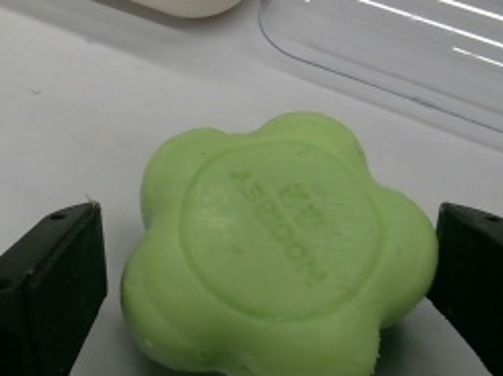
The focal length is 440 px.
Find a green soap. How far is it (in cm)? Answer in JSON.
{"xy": [282, 272], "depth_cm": 7.9}
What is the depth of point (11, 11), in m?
0.159
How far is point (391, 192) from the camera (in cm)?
9.1
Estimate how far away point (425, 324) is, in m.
0.112
